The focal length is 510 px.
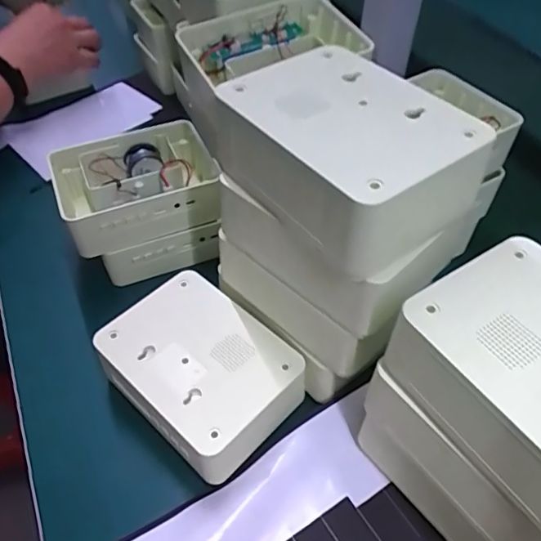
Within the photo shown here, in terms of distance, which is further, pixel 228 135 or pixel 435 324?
pixel 228 135

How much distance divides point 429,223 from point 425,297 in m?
0.042

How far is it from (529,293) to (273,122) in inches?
6.81

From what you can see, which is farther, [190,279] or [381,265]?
[190,279]

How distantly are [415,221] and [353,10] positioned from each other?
32.1cm

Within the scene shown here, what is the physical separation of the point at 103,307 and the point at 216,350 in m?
0.165

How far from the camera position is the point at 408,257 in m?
0.290

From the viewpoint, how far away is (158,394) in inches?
14.02

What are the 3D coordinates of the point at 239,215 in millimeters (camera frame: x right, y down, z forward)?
(-21, -38, 352)

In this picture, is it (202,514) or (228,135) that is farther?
(202,514)

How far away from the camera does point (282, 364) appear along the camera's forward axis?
37.4 cm

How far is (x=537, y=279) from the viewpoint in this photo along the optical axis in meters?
0.278

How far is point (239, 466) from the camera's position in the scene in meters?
0.373

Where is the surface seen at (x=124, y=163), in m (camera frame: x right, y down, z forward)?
(-0.145, -0.106, 0.502)

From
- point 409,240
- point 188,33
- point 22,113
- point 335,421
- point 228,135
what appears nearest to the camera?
point 409,240

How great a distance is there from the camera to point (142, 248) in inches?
18.35

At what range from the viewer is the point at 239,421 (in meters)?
0.345

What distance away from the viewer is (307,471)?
1.212ft

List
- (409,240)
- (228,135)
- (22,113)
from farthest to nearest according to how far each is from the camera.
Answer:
(22,113) → (228,135) → (409,240)

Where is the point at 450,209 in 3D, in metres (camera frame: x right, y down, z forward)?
(0.102, -0.034, 0.285)

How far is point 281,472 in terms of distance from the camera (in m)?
0.365

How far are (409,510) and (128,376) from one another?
22.2cm

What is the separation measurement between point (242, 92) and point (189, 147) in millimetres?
217
